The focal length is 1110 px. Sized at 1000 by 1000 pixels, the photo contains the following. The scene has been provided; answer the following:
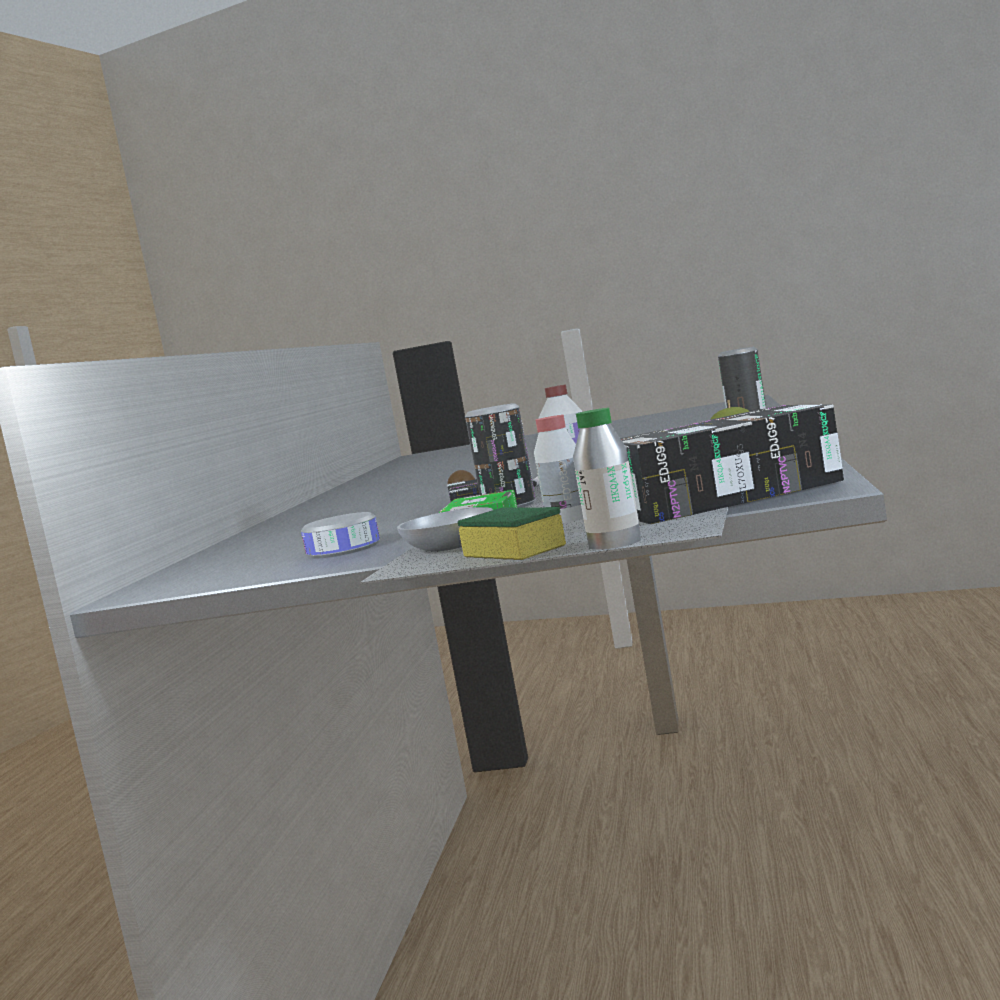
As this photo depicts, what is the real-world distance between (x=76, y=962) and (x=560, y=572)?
233.7 cm

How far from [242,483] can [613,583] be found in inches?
83.33

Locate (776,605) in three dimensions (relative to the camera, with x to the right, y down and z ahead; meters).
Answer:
(0.952, 0.363, 3.803)

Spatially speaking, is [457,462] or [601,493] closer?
[601,493]

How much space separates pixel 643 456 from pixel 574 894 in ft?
4.241

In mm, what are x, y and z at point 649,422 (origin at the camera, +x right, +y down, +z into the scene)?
(298, -154, 2200)

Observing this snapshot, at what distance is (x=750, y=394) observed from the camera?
147.2 cm

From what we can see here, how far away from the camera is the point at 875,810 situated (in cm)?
218.4

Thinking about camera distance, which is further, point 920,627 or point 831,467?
point 920,627

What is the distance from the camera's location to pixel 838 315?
11.753ft

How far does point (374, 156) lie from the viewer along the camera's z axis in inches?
162.30

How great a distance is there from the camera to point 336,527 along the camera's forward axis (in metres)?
1.208

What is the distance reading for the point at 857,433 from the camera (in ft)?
11.906

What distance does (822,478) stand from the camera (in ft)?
3.568

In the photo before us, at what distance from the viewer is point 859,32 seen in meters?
3.401

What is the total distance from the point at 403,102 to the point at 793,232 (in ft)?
4.915

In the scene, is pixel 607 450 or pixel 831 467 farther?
pixel 831 467
